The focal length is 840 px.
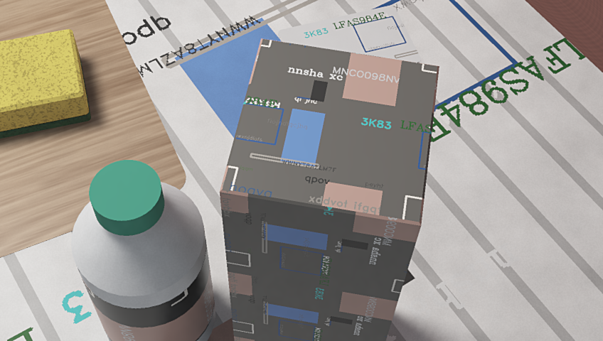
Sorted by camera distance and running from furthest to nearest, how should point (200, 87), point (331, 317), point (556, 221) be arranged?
point (200, 87)
point (556, 221)
point (331, 317)

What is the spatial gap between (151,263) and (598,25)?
34.6 cm

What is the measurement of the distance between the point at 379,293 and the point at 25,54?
31.8 cm

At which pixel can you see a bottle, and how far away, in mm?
(144,257), 363 mm

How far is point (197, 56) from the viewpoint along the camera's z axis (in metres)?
0.565

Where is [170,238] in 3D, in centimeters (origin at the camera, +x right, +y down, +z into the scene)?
(-5.7, 3.0, 36.8)

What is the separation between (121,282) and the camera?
1.204 ft

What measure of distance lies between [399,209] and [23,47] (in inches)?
13.57

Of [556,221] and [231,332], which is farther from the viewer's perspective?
[556,221]

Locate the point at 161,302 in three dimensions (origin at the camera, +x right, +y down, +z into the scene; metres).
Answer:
(-0.063, 0.060, 0.382)

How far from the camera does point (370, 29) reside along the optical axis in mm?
581

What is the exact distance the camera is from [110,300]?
37.9cm

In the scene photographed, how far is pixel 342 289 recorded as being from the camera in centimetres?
31.1

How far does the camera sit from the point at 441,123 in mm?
540

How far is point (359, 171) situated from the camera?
27.2 cm

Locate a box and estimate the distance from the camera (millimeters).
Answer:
(325, 192), 268 millimeters

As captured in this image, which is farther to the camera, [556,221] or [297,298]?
[556,221]

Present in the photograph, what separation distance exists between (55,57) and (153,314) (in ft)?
0.690

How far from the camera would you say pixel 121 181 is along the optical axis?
1.161ft
